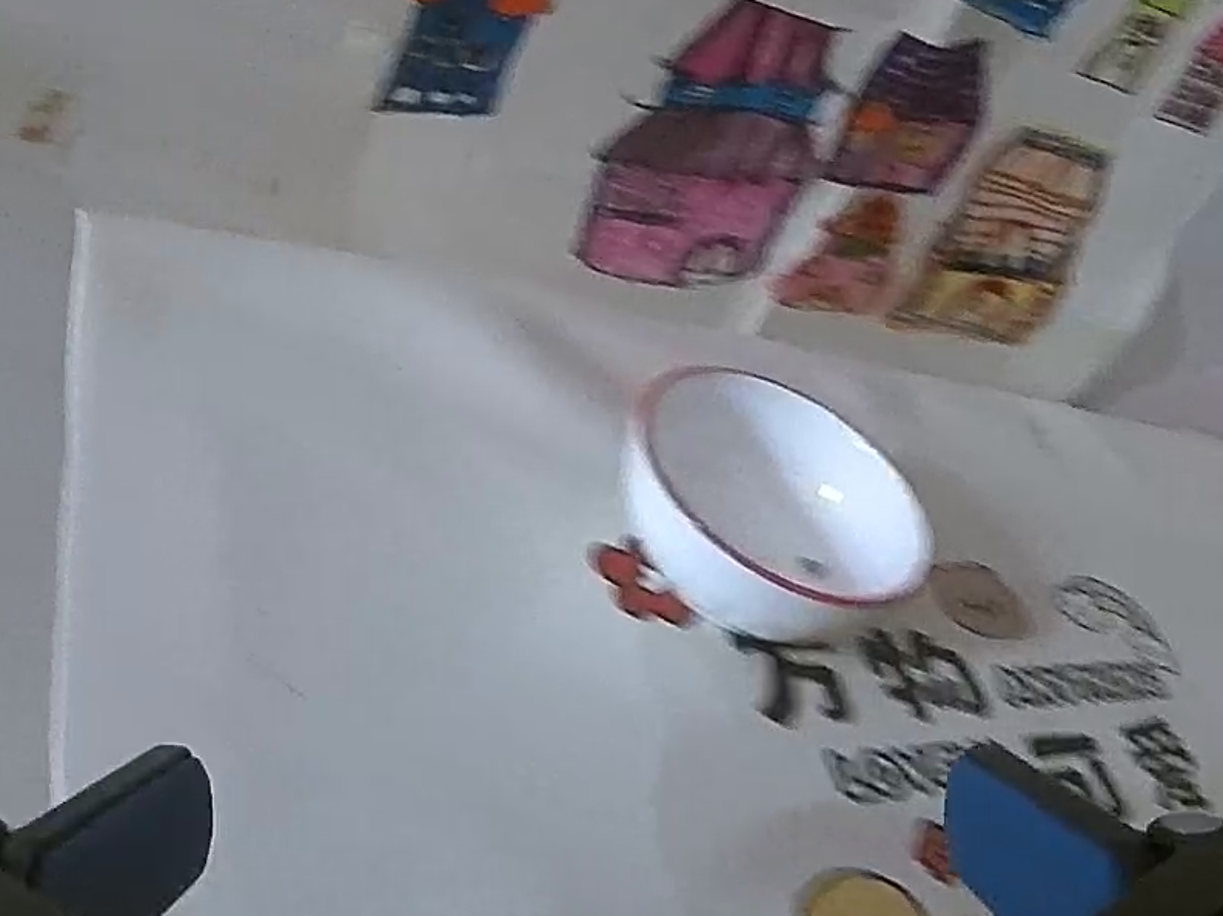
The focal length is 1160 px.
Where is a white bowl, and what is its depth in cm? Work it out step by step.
Location: (775, 507)
Edges: (641, 399), (875, 613)
Apparent size = √((875 − 641)² + (613 − 399)²) = 317 px
Real size ≈ 8.4 cm
Distance = focal length × real size ÷ apparent size = 1160 × 8.4 ÷ 317 = 30.7 cm
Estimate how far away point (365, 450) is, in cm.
30.1
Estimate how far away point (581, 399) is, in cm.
35.7
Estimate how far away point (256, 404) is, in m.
0.298
